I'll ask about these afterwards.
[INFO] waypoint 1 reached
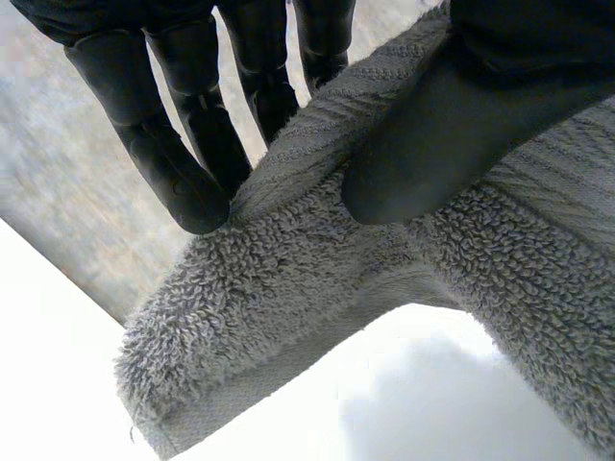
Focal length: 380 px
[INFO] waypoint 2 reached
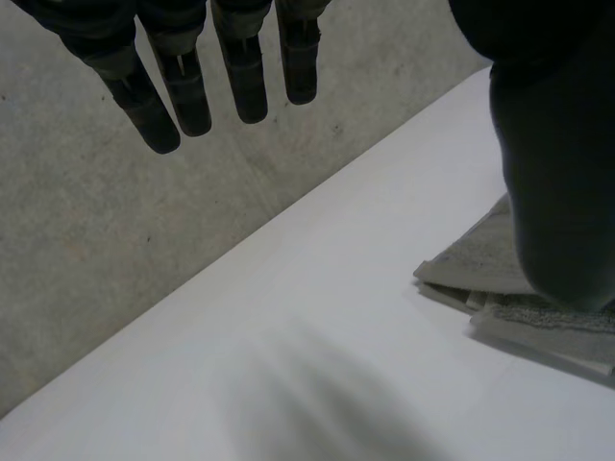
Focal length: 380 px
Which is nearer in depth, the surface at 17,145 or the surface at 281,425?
the surface at 281,425
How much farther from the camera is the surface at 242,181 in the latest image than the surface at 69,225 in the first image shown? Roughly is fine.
0.15 metres
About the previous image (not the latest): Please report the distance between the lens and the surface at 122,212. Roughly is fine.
~0.55 metres
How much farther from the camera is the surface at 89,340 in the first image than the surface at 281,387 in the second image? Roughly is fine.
0.18 metres
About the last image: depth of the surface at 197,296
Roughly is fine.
~0.58 metres
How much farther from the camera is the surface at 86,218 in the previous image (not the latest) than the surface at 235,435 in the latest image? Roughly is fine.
0.25 metres
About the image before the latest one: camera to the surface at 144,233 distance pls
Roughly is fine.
~0.56 metres
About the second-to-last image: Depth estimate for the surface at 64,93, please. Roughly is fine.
~0.50 metres
